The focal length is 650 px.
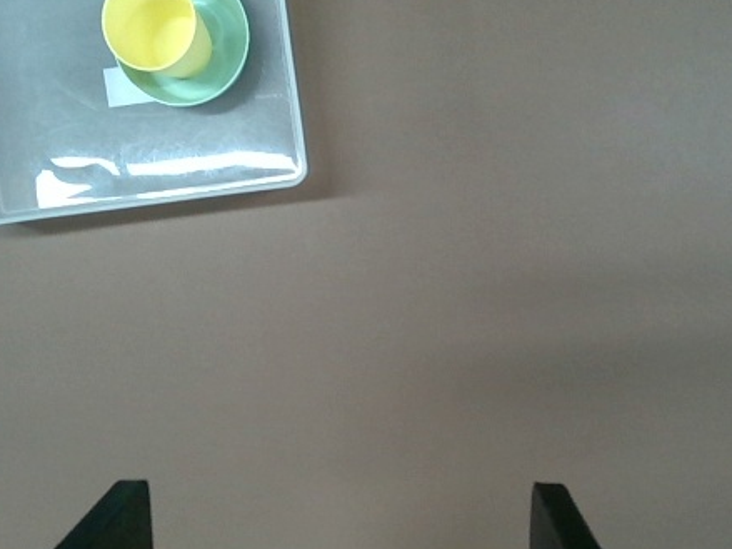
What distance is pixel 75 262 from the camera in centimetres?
62.2

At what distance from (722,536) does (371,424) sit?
37.0cm

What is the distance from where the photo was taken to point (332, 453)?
0.632 m

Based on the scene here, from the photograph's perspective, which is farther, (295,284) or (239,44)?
(295,284)

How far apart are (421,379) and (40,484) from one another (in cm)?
39.0

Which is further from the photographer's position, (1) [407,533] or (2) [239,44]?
(1) [407,533]

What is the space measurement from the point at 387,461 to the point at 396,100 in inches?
13.62

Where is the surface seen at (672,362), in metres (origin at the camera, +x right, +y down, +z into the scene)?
(0.298, 0.086, 0.617)

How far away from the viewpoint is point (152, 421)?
2.077ft

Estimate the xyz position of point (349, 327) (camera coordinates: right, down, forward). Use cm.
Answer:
(-1.6, 5.1, 62.1)

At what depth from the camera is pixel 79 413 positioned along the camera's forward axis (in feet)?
2.080

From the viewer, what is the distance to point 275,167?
61.4cm

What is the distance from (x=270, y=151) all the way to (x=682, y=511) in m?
0.536

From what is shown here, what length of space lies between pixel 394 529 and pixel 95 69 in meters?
0.527

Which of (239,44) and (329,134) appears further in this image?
(329,134)

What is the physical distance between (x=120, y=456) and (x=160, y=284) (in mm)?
175

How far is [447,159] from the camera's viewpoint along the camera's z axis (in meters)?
0.607

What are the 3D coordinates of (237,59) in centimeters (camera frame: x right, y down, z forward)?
(-11.1, -18.7, 56.5)

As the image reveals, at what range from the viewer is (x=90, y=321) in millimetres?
626

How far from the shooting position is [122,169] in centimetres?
61.6

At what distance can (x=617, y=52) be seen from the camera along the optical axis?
23.42 inches
